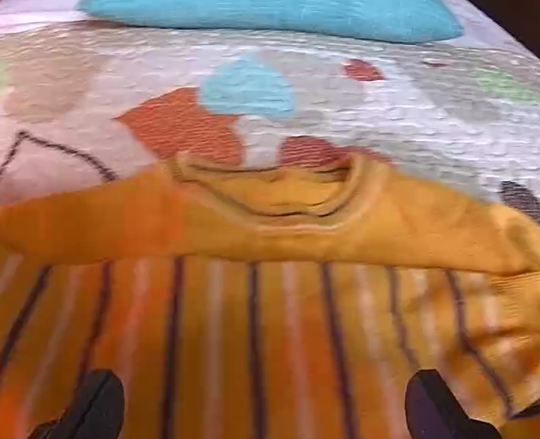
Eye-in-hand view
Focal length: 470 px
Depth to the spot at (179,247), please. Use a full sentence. Measured from the camera, the spot at (179,247) is 263 mm away.
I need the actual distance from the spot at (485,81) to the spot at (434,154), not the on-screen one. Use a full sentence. The distance of the spot at (485,81) from the spot at (434,154) is about 180 mm.
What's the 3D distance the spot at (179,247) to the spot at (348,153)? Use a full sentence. The estimated distance from the spot at (348,153) to the spot at (179,247) is 162 mm.
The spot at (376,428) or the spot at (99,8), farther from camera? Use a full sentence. Between the spot at (99,8) and the spot at (376,428), the one that lies farther from the camera is the spot at (99,8).
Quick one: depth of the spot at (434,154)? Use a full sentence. The camera sees the spot at (434,154) at a depth of 385 mm.
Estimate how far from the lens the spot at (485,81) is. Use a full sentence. The spot at (485,81) lies at roughly 485 mm from the camera.
